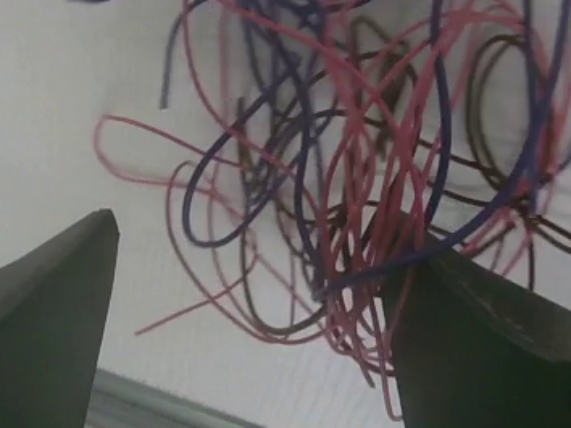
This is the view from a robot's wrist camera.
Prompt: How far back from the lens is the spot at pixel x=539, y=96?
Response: Depth: 187 mm.

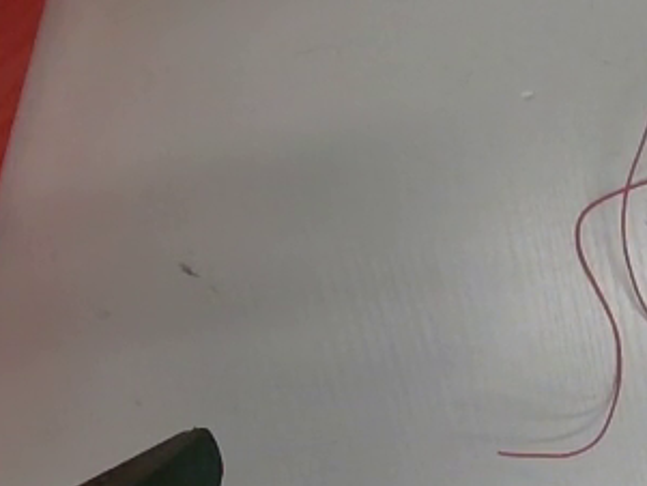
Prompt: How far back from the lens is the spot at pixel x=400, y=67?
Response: Depth: 306 mm.

